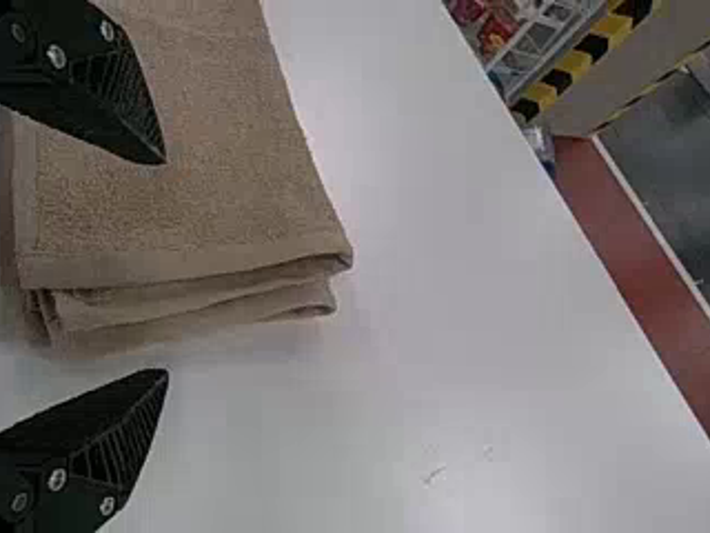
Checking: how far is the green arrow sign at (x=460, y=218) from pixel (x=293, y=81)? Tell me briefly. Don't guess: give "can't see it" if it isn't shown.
can't see it

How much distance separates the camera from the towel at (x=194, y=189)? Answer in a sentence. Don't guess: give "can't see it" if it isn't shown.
By my estimate, the towel at (x=194, y=189) is 27.9 cm from the camera.

